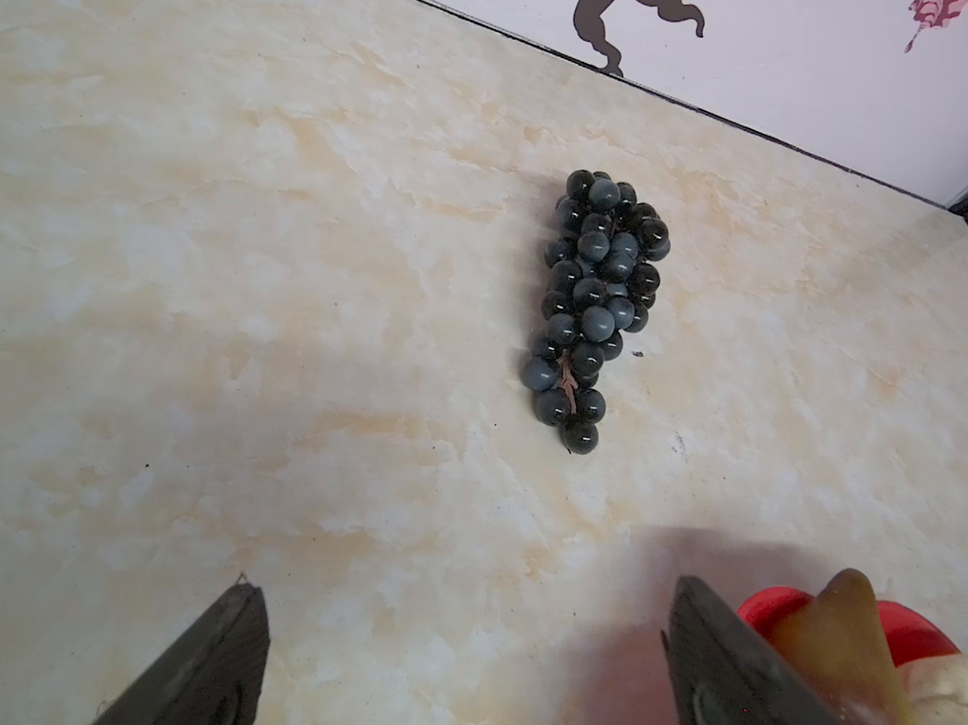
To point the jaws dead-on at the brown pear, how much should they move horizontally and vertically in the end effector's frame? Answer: Right 145 millimetres; down 112 millimetres
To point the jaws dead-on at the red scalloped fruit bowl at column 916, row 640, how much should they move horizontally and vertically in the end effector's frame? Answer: Right 214 millimetres; down 151 millimetres
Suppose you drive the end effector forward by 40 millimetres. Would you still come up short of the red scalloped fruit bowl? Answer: Yes
